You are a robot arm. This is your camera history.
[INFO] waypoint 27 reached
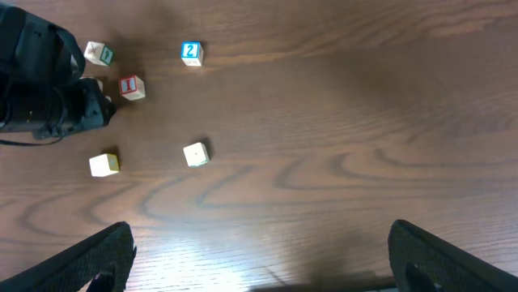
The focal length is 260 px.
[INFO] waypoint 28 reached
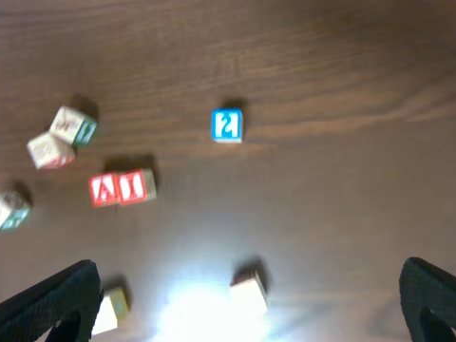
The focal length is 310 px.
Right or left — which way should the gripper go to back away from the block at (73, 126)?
right
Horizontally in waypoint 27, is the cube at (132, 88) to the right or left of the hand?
left
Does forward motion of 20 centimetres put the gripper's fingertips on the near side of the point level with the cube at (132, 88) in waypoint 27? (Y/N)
Y
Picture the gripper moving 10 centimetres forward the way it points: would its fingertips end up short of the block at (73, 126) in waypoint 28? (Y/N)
Y
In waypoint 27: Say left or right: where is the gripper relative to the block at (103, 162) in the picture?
right
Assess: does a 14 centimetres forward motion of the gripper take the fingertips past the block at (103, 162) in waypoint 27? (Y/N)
N
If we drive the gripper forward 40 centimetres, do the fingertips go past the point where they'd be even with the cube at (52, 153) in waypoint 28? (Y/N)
Y
